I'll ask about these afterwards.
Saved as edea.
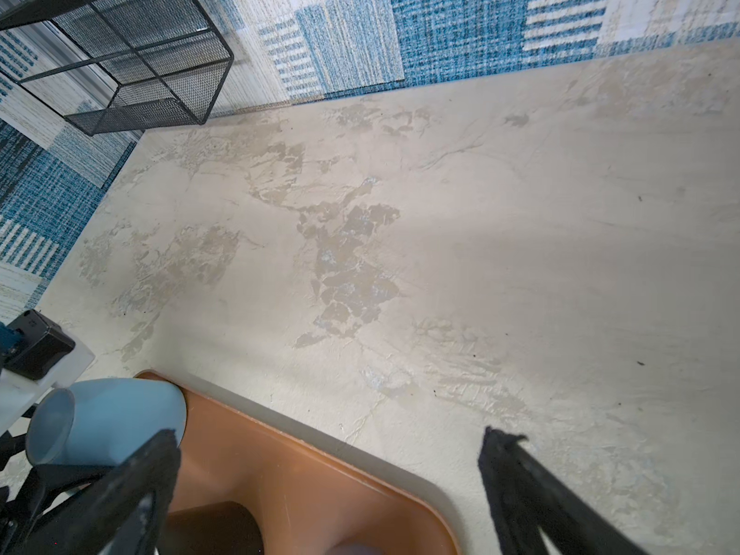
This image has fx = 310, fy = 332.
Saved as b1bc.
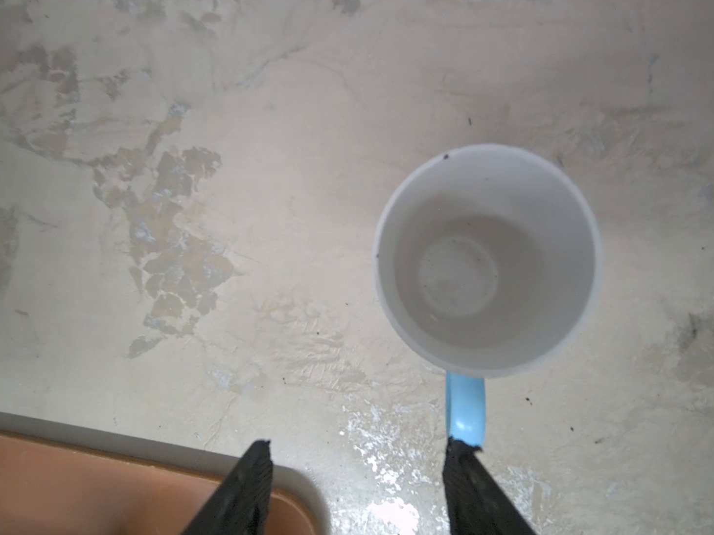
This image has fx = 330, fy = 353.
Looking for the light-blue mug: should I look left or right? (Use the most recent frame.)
right

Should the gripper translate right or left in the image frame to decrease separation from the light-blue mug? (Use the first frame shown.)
left

